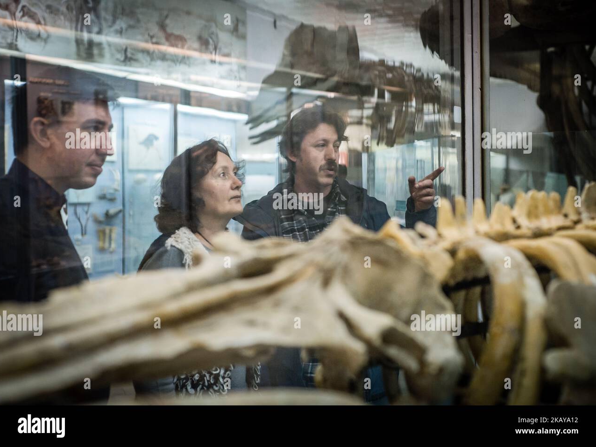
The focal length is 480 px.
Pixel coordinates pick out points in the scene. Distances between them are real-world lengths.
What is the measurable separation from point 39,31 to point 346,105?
3.83 ft

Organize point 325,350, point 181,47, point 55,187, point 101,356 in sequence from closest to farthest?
point 101,356 → point 325,350 → point 55,187 → point 181,47

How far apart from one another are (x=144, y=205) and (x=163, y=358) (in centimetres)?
125

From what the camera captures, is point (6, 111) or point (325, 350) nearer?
point (325, 350)

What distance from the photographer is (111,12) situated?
1.78 m

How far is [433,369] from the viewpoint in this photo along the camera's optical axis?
744 millimetres

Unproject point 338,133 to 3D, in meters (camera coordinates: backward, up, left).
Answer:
(-1.98, 0.37, -0.17)

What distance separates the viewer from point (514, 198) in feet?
6.65

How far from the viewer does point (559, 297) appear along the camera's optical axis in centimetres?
82

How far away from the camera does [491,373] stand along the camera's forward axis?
2.71ft

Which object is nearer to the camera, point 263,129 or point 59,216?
point 59,216

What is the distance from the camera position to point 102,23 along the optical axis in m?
1.77

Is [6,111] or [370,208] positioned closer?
[6,111]

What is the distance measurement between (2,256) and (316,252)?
1119 millimetres

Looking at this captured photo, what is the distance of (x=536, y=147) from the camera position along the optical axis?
2.11 metres

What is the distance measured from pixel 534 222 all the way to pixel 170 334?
0.85 m

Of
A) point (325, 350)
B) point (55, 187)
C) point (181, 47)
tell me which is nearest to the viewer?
point (325, 350)

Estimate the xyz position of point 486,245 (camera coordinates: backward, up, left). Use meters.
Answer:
(-0.93, -0.04, -0.36)

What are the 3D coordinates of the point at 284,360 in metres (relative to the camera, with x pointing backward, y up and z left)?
(-1.65, -0.47, 0.05)

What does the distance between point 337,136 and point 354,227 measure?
3.93 feet

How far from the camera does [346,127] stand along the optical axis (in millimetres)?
2012

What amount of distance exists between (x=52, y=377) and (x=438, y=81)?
194cm

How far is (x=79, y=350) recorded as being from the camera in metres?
0.60
